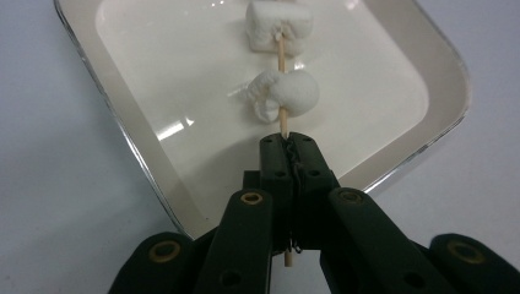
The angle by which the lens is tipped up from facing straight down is 17 degrees.
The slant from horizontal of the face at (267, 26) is 63 degrees.
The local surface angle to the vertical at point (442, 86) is 31 degrees.
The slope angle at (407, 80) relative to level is 4 degrees.
